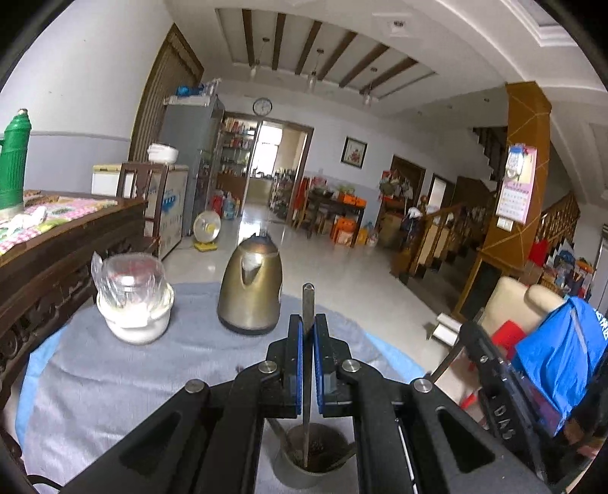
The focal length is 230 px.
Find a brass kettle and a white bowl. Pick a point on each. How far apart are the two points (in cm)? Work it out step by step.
Brass kettle: at (252, 284), depth ≈ 48.1 cm
White bowl: at (140, 335), depth ≈ 35.9 cm
Gap in the image plane ≈ 23.3 cm
Depth gap = 48.1 - 35.9 = 12.2 cm
Straight-line distance = √(gap in the image plane² + depth gap²) = √(23.3² + 12.2²) = 26.3 cm
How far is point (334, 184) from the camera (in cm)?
446.4
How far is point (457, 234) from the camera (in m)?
2.928
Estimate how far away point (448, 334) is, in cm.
160.7
